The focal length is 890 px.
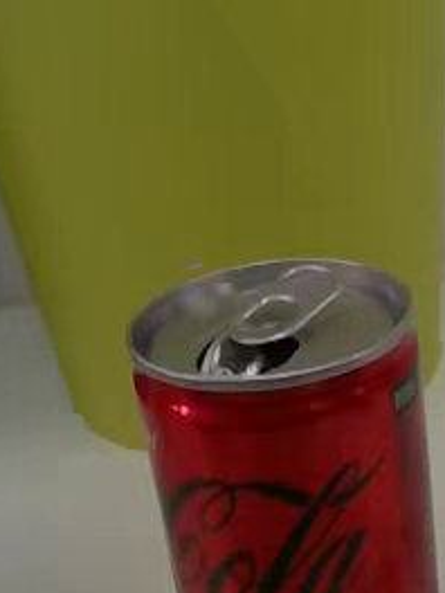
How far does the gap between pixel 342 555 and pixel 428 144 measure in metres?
0.189

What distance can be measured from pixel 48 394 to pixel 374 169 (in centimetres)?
17.9

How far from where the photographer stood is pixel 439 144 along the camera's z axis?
313 millimetres

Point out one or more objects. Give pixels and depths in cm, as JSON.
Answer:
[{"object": "red can", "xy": [295, 544], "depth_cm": 14.6}, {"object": "light green bin", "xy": [185, 3], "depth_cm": 24.4}]

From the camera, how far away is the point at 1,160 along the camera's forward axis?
11.86 inches

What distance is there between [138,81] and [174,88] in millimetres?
11

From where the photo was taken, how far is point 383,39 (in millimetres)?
267

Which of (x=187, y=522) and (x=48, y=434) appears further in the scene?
(x=48, y=434)

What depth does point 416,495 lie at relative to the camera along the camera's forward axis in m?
0.158

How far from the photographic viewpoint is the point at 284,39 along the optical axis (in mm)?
253

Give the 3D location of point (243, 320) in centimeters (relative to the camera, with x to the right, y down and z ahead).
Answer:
(0.4, 0.4, 16.0)

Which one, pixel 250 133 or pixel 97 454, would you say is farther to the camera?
pixel 97 454

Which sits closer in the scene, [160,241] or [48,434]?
[160,241]

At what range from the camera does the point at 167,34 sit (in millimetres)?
249

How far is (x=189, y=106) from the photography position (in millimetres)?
259

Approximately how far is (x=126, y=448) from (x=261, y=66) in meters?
0.153

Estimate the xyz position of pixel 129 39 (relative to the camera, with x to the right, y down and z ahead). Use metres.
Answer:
(-0.026, -0.073, 0.250)

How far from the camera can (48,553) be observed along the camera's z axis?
0.280 m
